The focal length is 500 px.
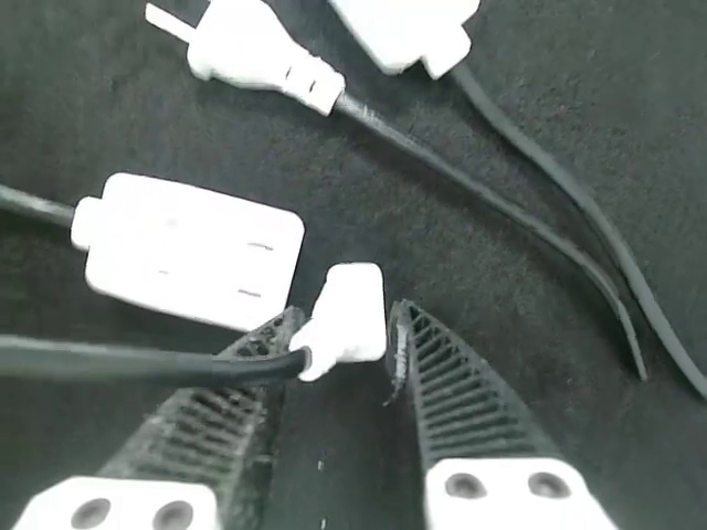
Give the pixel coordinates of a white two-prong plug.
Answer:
(354, 297)

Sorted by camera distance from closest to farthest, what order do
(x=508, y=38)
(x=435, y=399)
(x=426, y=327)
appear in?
1. (x=435, y=399)
2. (x=426, y=327)
3. (x=508, y=38)

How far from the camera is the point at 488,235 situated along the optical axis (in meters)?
0.145

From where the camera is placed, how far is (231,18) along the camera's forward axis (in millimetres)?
127

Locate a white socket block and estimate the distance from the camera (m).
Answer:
[187,254], 0.123 m

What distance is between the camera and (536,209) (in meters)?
0.146

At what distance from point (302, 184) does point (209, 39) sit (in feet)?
0.141

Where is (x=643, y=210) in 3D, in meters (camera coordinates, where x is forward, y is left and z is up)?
(0.150, -0.084, 0.017)

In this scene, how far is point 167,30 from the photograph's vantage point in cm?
13.3

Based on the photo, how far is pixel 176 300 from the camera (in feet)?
0.405

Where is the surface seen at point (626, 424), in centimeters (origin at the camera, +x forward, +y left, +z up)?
(15.0, -7.9, -4.8)

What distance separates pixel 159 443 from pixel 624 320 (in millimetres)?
129

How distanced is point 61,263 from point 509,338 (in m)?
0.125

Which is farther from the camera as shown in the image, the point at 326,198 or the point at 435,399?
the point at 326,198

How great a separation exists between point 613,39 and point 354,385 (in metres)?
0.127

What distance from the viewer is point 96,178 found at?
13.3cm

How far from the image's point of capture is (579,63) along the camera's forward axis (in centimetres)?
14.7

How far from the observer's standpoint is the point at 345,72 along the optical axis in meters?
0.139

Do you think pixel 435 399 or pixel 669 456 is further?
pixel 669 456
